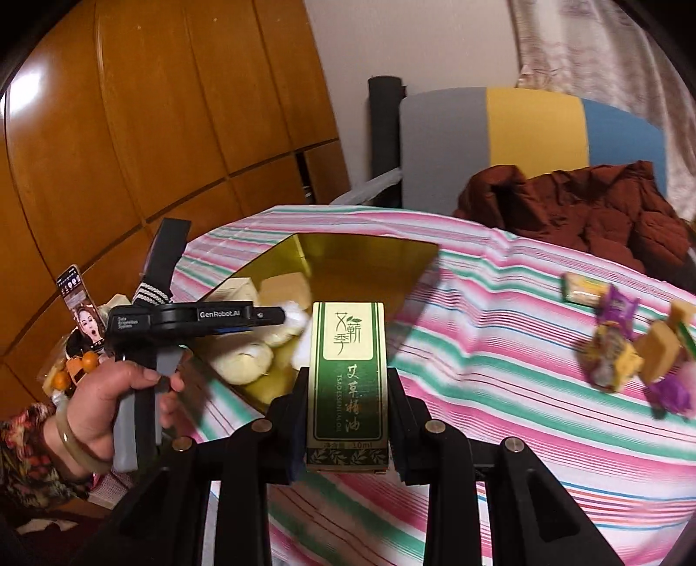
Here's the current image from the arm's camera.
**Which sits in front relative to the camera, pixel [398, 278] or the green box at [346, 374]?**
the green box at [346, 374]

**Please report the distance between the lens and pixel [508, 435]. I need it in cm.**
17.0 centimeters

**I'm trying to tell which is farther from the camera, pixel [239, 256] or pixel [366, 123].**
pixel [366, 123]

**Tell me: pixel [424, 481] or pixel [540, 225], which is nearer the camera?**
pixel [424, 481]

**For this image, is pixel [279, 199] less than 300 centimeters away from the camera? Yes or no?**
yes

